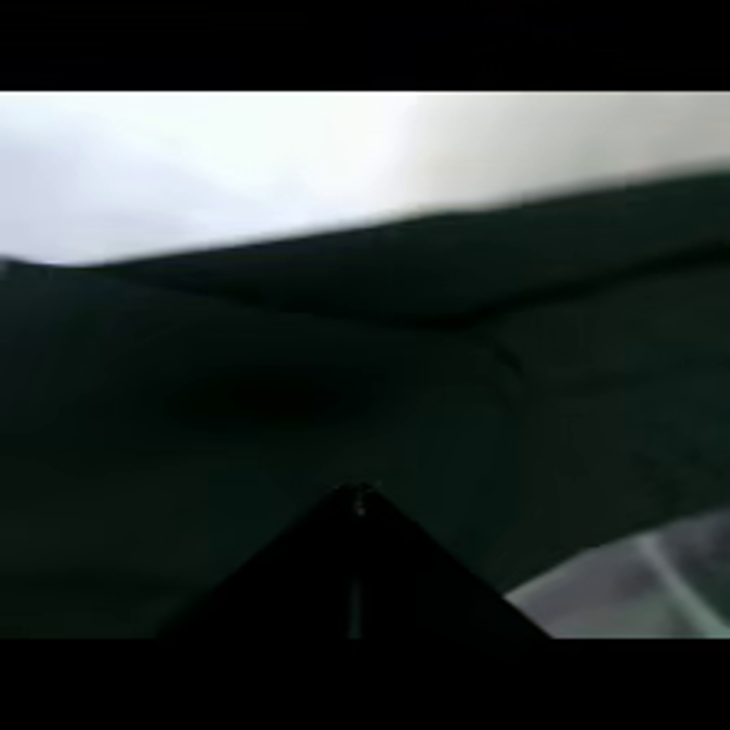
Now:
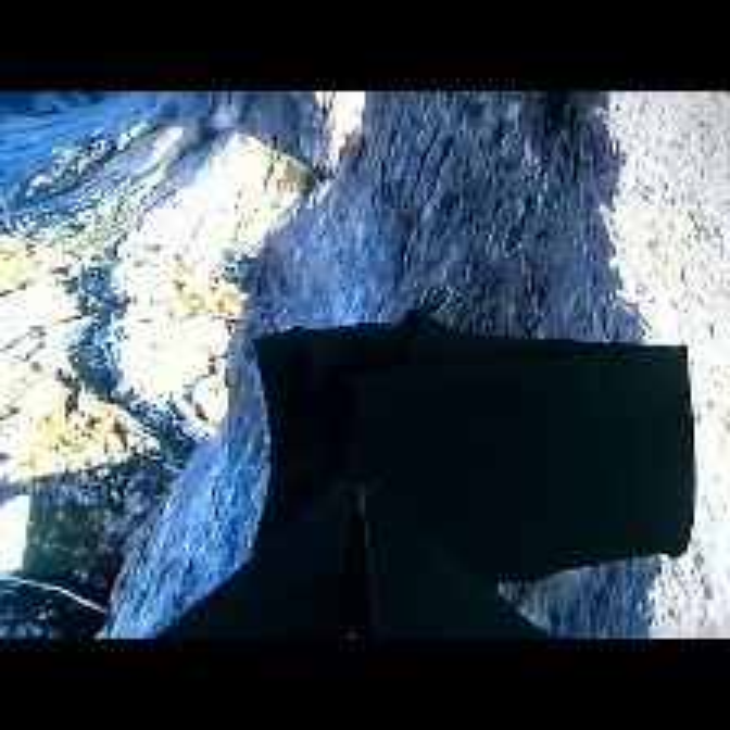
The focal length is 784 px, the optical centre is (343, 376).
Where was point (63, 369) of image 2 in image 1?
out of view
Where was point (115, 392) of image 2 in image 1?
out of view
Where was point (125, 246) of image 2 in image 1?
out of view
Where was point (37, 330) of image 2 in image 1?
out of view
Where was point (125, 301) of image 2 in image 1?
out of view
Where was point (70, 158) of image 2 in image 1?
out of view
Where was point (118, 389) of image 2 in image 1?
out of view
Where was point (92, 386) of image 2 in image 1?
out of view
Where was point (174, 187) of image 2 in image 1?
out of view
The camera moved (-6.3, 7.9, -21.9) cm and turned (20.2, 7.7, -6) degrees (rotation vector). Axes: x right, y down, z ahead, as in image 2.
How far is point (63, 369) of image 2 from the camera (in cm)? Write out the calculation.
In image 1: out of view, so can't triangulate
Depth by eye ≈ 25.0 cm
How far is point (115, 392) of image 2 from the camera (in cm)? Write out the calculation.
In image 1: out of view, so can't triangulate
Depth by eye ≈ 25.4 cm
